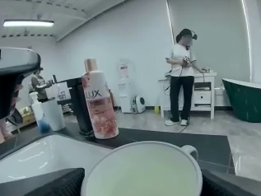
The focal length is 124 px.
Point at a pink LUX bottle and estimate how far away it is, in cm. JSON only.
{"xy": [98, 102], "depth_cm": 30.3}
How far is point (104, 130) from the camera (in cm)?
31.7
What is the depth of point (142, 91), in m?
3.39
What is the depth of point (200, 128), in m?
1.96
